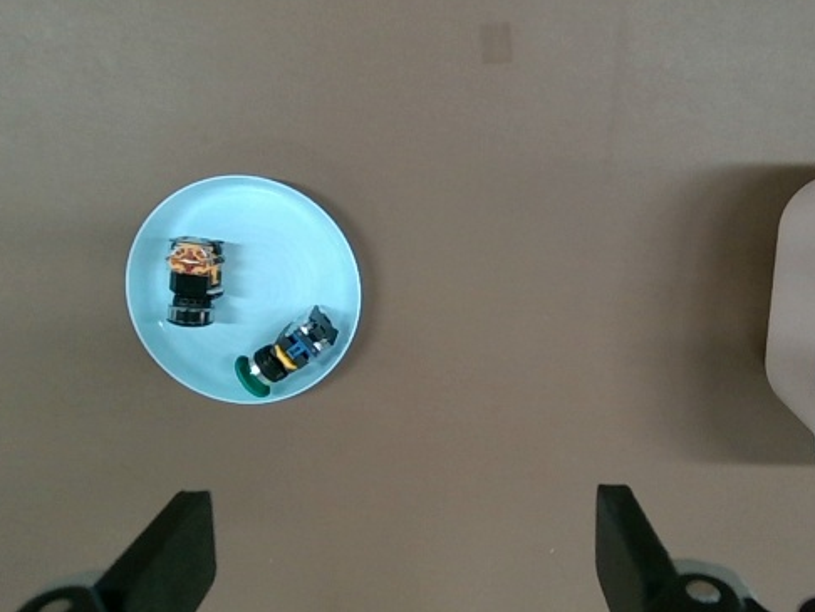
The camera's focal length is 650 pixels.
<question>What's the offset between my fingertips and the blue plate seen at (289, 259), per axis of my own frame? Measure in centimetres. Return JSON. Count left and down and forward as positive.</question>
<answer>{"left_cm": 12.0, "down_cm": -2.9, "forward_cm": 36.3}</answer>
